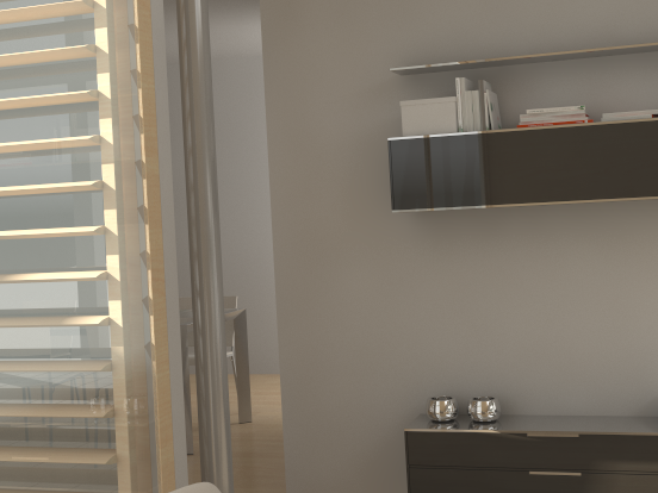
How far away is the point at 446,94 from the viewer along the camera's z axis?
4.58 meters

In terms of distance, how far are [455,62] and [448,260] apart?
862 millimetres

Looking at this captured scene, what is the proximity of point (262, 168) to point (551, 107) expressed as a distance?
4.72 meters

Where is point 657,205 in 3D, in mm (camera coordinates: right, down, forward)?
(1340, -169, 4338)

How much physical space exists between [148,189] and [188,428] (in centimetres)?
285

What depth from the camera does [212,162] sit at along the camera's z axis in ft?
13.1

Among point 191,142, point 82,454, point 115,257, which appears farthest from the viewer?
point 191,142

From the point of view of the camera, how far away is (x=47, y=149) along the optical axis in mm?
3028

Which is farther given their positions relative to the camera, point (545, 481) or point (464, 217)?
point (464, 217)

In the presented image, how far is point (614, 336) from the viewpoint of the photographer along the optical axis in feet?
14.5

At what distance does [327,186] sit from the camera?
15.6 ft

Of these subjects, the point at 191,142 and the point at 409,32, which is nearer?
the point at 191,142

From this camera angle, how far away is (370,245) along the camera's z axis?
472 cm

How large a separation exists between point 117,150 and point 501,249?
184cm

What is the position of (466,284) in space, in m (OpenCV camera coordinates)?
(0.59, 0.16, 4.60)

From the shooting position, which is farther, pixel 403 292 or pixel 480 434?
pixel 403 292

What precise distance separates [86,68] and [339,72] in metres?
1.69

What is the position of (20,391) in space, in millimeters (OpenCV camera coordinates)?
(-835, 391, 2877)

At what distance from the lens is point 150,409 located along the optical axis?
3.58m

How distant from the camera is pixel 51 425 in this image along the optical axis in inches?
119

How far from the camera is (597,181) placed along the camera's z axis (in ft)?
13.5

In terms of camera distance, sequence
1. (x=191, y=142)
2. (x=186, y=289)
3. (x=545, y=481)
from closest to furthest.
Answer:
1. (x=191, y=142)
2. (x=545, y=481)
3. (x=186, y=289)

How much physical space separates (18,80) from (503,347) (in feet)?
8.12
